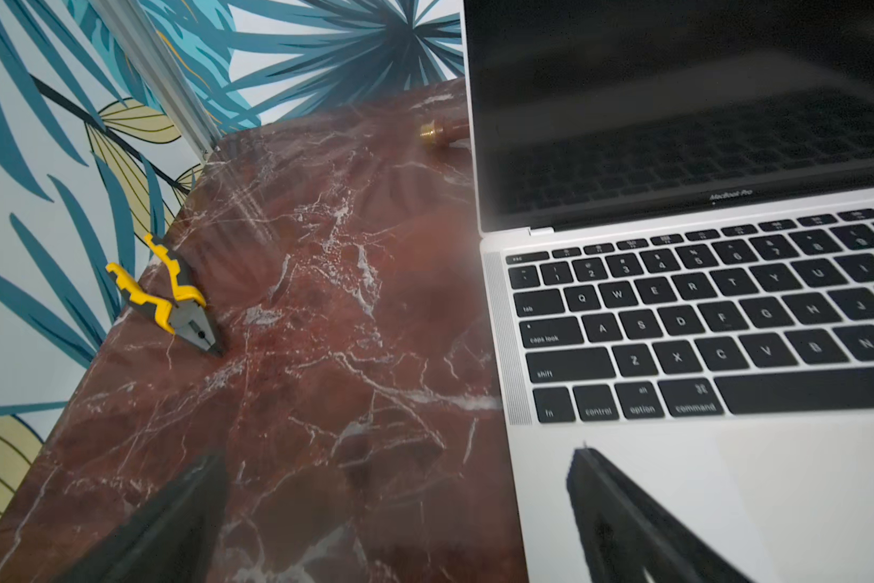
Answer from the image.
**How far is the laptop at (690, 78) beyond where the jaws currently end, along the gripper axis in cm? Return JSON.**
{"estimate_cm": 13.2}

**I'm aiming for the laptop at (690, 78): left or right from here? Return JSON.**
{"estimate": "right"}

**As the gripper's camera sees it, which way, up or down, to aim at the laptop at (690, 78)? Return JSON.**
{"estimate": "up"}

